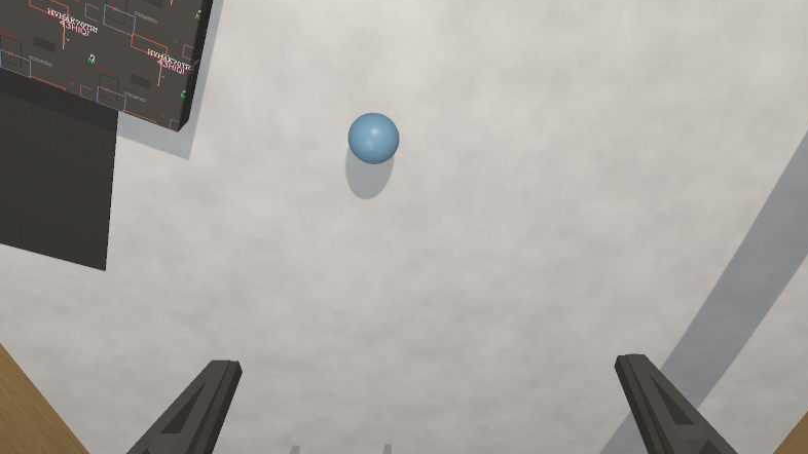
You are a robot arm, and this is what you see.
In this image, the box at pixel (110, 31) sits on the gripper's left.
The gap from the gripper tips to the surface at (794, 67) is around 17.0 inches.
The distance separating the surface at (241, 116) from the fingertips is 13.7 inches.
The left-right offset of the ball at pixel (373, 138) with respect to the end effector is 1.7 inches left.
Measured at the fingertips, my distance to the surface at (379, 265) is 15.4 inches.
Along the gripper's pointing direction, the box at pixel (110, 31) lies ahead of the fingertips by 10.8 inches.
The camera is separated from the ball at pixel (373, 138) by 14.9 inches.
